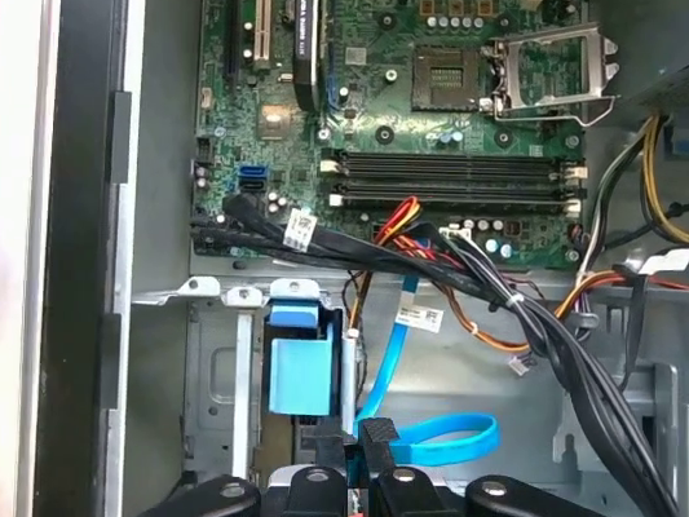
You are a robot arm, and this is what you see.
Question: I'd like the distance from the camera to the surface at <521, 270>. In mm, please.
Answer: Roughly 333 mm

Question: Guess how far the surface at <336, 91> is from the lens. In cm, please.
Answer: Roughly 32.5 cm

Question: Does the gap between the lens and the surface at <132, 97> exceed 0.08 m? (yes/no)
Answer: Yes

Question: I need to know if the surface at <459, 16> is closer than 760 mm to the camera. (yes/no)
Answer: Yes

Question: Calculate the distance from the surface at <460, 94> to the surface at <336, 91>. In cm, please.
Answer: Roughly 7.9 cm

